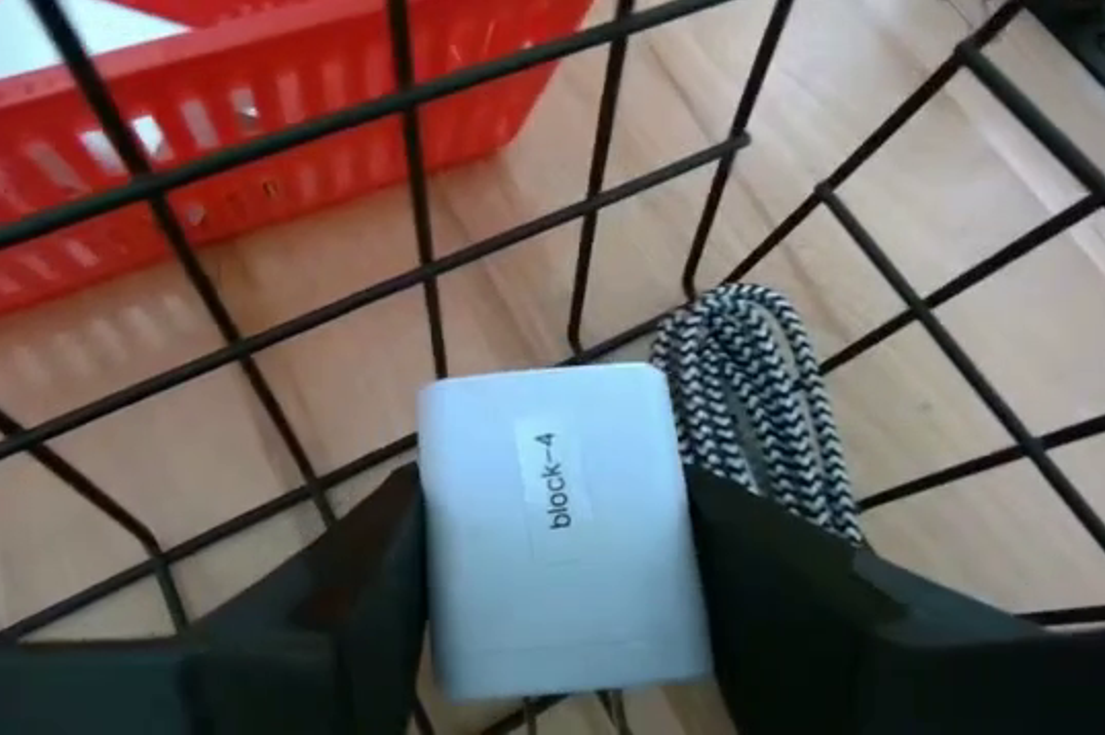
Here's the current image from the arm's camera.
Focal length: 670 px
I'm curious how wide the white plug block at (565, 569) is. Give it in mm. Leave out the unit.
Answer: 35
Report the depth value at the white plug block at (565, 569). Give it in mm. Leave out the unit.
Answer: 87
